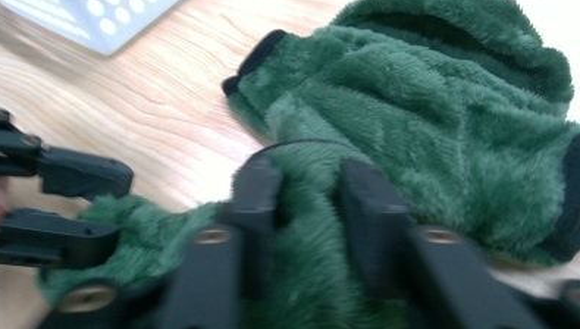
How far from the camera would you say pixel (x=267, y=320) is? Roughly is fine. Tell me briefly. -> Pixel (x=267, y=320) has a depth from the camera of 8 cm.
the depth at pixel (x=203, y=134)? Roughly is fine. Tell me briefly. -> Along the camera's viewing axis, pixel (x=203, y=134) is 20 cm out.
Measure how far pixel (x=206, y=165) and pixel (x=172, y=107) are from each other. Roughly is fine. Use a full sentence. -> A straight line from pixel (x=206, y=165) to pixel (x=172, y=107) would be 6 cm long.
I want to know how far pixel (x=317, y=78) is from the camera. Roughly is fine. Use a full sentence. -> Seen from the camera, pixel (x=317, y=78) lies at a depth of 17 cm.
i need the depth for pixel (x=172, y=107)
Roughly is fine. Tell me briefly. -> Pixel (x=172, y=107) sits 21 cm from the camera.
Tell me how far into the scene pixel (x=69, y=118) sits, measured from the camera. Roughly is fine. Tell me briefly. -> Pixel (x=69, y=118) is at a depth of 22 cm.
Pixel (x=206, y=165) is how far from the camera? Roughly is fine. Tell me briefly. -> The depth at pixel (x=206, y=165) is 18 cm.
